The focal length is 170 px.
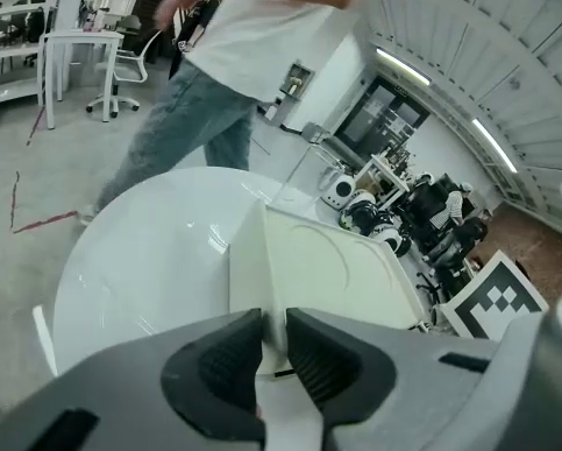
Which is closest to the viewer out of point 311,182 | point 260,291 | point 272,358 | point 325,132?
point 272,358

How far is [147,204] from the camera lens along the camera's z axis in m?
0.191

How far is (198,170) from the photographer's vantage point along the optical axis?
0.897ft

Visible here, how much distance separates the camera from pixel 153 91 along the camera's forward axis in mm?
1700

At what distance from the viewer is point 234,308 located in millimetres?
160

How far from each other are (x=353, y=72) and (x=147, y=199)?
4905 millimetres

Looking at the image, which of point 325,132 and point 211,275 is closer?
point 211,275

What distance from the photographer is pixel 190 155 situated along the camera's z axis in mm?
1357

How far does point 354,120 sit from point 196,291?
5.896 m

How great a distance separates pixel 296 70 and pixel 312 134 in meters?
1.399

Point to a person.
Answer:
(244,32)

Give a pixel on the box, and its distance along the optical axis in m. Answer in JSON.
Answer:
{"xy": [327, 266], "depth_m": 0.181}

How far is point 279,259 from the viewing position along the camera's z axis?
0.511ft

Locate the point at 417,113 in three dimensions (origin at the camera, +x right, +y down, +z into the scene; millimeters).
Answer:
(3752, -3017, 3679)

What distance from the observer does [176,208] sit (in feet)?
0.704

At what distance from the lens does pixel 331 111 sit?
12.960 ft

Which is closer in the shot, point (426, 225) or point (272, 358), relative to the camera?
point (272, 358)

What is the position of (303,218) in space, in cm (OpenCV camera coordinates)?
(2.5, -0.8, 19.8)

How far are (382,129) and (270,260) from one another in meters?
5.821
